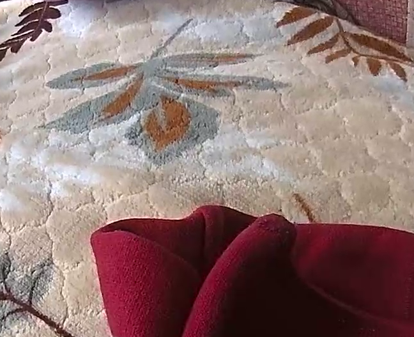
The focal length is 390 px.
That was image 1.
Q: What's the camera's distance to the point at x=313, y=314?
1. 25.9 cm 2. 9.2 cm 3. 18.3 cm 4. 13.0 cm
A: 4
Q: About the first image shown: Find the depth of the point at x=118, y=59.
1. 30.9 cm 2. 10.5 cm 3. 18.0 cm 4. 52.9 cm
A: 1
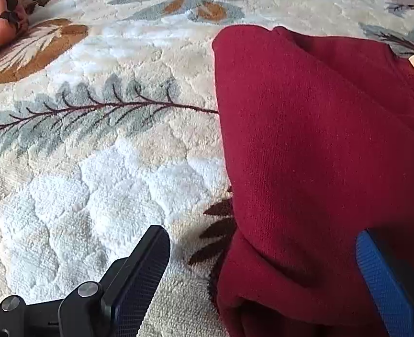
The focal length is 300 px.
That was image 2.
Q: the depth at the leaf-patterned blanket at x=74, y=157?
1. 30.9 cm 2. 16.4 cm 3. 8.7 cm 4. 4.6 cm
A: 2
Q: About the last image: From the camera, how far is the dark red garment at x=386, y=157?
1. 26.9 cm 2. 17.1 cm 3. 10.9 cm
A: 3
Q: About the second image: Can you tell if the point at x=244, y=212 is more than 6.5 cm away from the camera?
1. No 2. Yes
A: 2
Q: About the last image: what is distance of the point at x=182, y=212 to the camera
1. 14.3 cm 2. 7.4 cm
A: 1
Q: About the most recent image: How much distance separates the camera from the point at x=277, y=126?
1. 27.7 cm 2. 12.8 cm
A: 2
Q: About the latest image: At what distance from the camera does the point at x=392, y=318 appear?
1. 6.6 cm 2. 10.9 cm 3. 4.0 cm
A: 1
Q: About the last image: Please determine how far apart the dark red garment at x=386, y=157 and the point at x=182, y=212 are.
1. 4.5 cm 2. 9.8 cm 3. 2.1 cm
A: 2
